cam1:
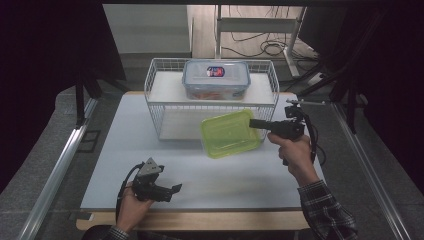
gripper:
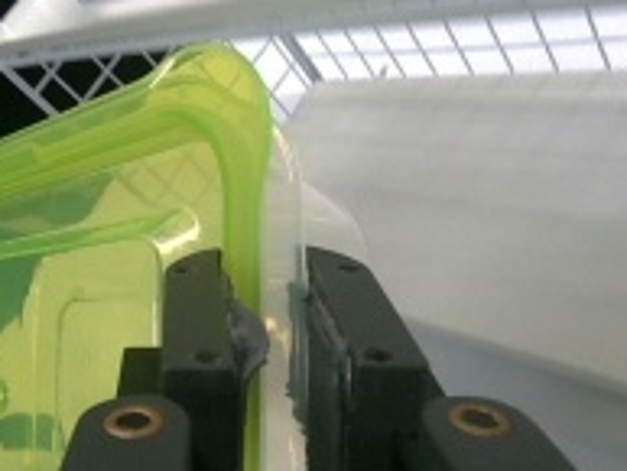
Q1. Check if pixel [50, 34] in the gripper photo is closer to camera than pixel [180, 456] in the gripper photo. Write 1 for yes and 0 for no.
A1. 0

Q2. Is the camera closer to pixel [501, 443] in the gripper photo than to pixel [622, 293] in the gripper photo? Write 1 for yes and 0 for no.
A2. 1

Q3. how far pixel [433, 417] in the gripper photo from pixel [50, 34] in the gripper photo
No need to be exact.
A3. 10 inches.

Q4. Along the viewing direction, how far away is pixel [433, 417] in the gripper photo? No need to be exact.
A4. 3 inches.

